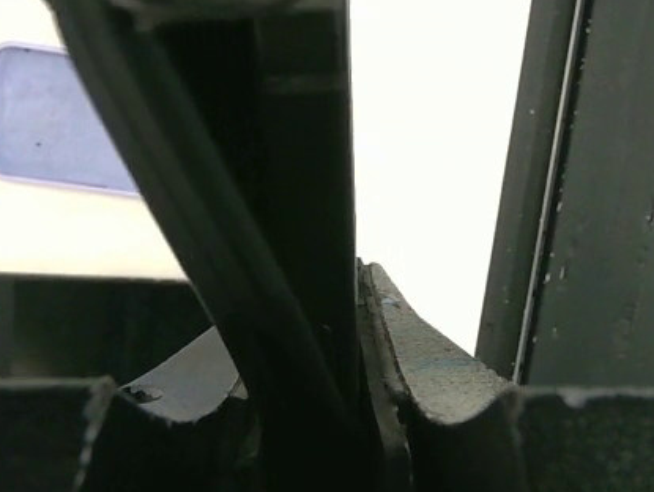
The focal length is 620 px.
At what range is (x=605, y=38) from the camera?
354 millimetres

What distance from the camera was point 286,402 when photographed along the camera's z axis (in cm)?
8.0

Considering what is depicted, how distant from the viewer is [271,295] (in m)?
0.07

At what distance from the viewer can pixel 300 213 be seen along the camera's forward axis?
0.07m

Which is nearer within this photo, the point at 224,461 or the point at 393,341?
the point at 224,461

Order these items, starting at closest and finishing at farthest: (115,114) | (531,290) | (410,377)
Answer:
(115,114) → (410,377) → (531,290)

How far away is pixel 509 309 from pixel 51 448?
1.230 ft

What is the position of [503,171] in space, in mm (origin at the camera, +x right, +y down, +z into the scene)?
(105, -45, 366)

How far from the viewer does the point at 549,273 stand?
381 mm

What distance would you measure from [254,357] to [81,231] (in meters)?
0.31

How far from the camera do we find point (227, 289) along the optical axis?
68mm

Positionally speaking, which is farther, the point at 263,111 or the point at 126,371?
the point at 126,371

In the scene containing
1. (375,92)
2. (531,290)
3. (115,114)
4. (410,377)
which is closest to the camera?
(115,114)

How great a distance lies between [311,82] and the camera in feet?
0.20

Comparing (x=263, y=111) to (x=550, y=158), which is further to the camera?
(x=550, y=158)

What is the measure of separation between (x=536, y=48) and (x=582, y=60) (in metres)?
0.03

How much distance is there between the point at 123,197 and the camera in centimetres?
35.0

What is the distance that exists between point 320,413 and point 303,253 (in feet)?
0.07

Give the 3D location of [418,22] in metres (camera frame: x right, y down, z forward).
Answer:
(0.052, -0.127, 0.343)

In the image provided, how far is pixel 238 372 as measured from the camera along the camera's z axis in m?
0.08

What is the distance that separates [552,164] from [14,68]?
31.4 centimetres

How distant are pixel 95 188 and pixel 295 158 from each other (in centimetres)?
30.7

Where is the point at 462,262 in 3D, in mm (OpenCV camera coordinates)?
(81, 10, 373)
